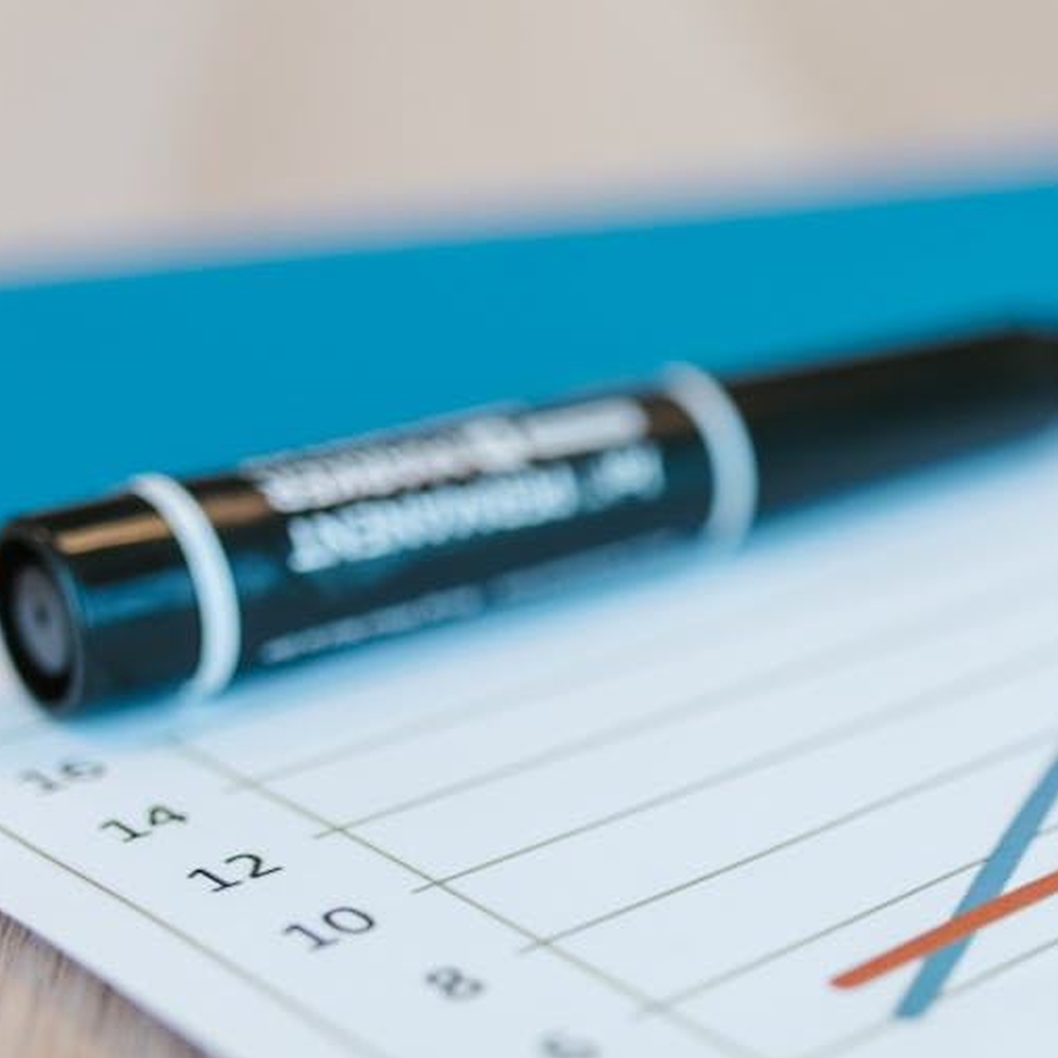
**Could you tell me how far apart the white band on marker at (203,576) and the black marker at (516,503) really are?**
Straight line: 31 millimeters.

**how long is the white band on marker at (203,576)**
Roughly 17 millimeters at its longest.

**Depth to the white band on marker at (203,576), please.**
That's 272 millimeters.

